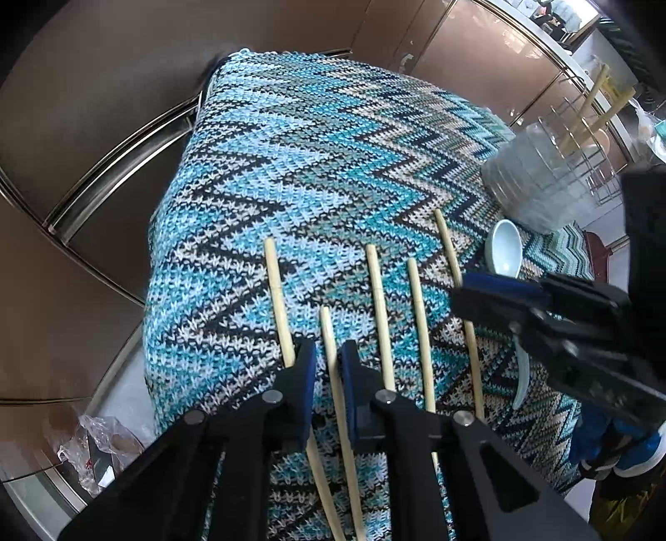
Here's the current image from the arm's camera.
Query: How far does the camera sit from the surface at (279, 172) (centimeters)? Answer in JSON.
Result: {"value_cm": 15.1}
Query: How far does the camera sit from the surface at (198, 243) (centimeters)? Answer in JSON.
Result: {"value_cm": 12.2}
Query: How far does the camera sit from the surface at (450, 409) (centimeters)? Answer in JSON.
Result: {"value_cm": 13.1}
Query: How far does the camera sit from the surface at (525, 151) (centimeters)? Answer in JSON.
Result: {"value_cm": 15.5}
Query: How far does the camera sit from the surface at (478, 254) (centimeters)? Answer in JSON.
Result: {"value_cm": 17.6}
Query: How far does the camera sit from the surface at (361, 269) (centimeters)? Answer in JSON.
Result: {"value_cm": 14.4}
